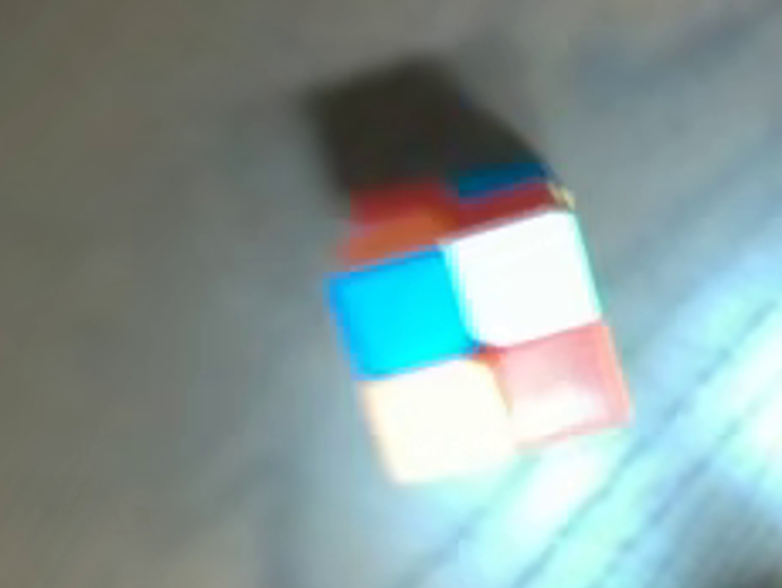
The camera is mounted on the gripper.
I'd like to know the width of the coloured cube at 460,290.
approx. 5.2 cm
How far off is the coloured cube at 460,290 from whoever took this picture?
approx. 22.6 cm
